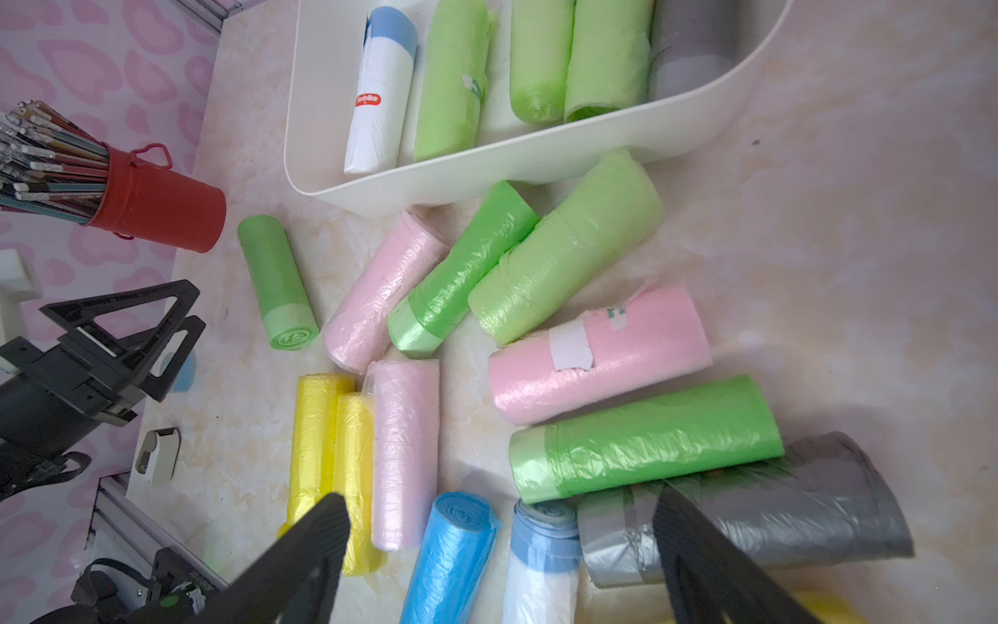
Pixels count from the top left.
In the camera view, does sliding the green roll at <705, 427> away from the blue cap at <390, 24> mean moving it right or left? right
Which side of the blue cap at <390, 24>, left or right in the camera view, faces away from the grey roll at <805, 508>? left
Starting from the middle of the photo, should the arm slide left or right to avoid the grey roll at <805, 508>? left
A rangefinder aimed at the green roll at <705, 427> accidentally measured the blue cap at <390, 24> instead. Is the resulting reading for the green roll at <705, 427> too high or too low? too high
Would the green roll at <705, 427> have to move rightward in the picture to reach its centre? no
